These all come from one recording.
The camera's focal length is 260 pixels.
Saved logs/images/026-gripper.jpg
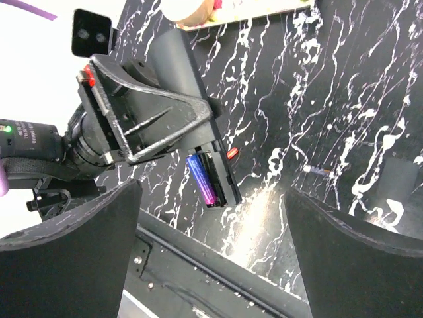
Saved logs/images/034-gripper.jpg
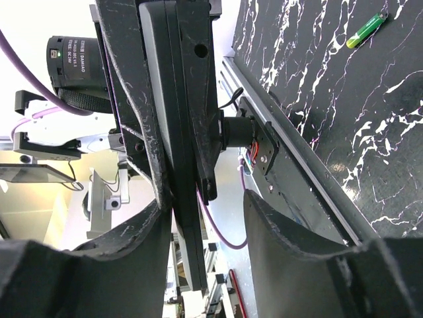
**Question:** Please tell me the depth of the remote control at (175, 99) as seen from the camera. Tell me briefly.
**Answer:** Close to 9.5 centimeters.

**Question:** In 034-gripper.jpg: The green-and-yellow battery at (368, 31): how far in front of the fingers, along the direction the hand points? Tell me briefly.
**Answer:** The green-and-yellow battery at (368, 31): 19.0 centimeters.

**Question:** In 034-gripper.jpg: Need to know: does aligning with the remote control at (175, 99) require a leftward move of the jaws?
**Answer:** yes

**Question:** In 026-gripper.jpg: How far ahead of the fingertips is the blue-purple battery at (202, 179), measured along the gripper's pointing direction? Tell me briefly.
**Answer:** 4.4 centimeters from the fingertips.

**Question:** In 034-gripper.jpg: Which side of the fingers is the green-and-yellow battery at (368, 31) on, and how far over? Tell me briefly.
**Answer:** Close to 16.2 centimeters right.

